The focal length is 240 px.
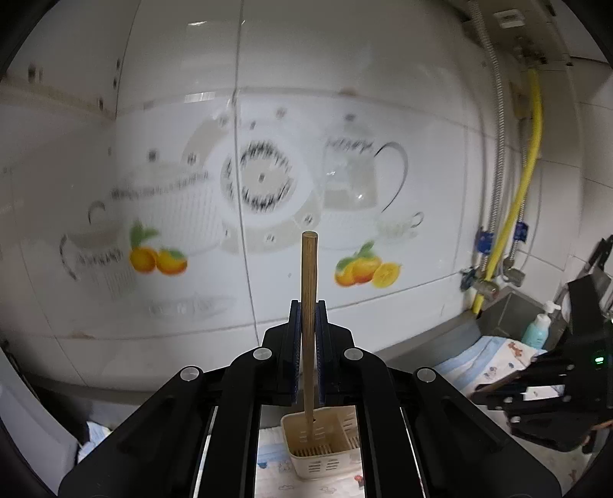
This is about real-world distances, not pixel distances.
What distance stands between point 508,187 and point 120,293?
0.669 metres

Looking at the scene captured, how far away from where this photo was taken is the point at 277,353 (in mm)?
82

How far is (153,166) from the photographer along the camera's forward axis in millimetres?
175

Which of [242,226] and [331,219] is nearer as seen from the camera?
[242,226]

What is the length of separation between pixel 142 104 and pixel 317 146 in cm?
18.3

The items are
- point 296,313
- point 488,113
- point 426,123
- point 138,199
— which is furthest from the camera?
point 488,113

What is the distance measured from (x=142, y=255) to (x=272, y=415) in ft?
0.940

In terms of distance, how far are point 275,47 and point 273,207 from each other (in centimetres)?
17.0

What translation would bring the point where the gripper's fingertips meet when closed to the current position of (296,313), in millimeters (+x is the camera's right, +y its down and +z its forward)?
(-6, -3, -21)

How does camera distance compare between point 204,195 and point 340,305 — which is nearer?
point 204,195

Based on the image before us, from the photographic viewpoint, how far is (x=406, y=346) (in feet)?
1.166

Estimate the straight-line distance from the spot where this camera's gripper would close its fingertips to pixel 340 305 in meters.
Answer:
0.174

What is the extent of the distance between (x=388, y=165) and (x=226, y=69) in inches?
8.07

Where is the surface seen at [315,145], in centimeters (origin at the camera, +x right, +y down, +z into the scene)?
(0.6, -10.2, 22.0)

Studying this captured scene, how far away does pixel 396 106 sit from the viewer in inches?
9.10

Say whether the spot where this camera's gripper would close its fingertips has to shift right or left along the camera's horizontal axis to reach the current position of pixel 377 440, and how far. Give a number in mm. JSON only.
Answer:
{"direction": "right", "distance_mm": 17}

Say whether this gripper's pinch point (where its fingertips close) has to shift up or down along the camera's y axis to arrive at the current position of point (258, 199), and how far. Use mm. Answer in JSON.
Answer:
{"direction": "up", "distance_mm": 81}

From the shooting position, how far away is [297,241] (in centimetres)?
24.7

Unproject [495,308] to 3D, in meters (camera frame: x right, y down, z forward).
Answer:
(0.477, 0.157, 0.449)

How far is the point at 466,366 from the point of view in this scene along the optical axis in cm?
39.6

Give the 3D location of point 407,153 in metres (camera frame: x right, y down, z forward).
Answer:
(0.121, -0.115, 0.255)

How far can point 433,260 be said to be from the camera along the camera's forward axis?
329 millimetres

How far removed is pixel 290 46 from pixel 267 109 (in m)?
0.079

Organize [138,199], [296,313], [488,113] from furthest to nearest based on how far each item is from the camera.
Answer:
1. [488,113]
2. [138,199]
3. [296,313]

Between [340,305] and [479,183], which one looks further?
[479,183]

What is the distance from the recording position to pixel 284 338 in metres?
0.091

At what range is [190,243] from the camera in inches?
8.31
